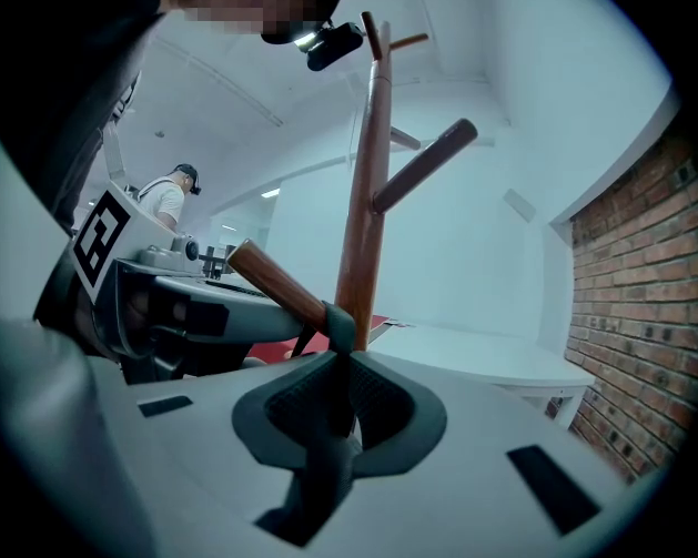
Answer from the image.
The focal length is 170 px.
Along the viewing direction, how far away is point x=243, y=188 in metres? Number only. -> 2.23
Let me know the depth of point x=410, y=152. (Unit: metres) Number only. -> 1.11
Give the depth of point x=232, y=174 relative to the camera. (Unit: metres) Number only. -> 2.59
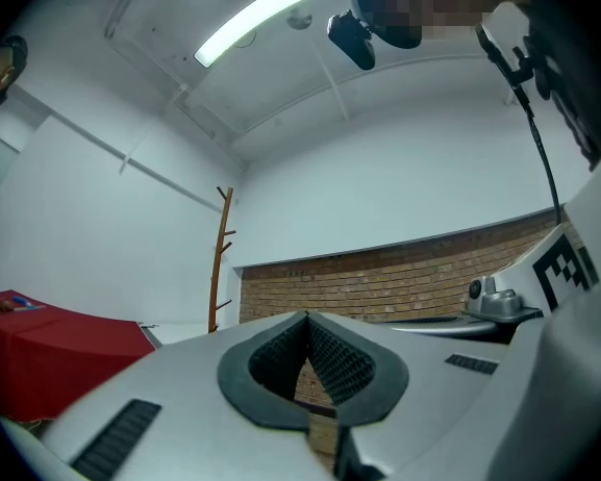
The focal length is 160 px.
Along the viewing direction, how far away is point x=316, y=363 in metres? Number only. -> 0.09
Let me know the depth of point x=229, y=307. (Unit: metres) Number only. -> 1.64
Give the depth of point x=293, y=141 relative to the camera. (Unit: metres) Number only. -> 1.96
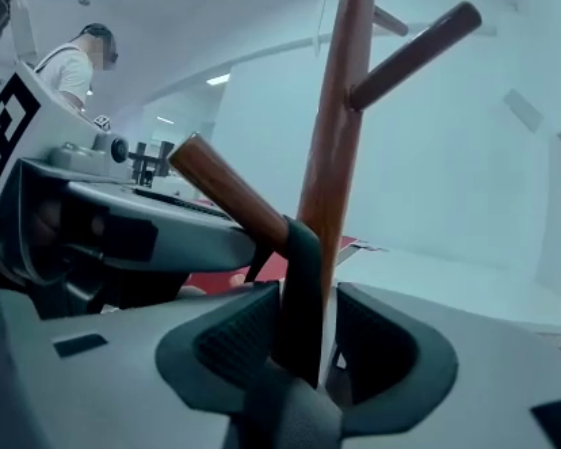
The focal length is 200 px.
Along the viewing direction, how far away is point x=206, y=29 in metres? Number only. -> 1.96
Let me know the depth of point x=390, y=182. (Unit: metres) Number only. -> 0.94
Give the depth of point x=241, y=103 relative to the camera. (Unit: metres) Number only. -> 1.59
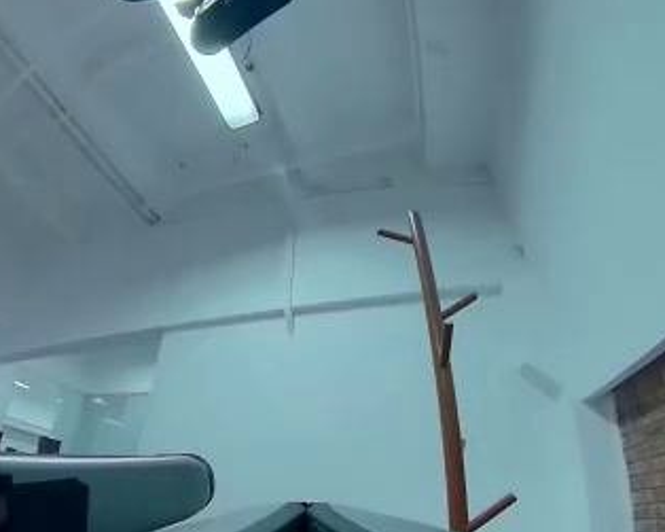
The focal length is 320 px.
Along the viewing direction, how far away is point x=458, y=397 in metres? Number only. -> 1.38
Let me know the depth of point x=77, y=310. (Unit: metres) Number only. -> 2.49
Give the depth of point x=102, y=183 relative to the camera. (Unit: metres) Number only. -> 2.65
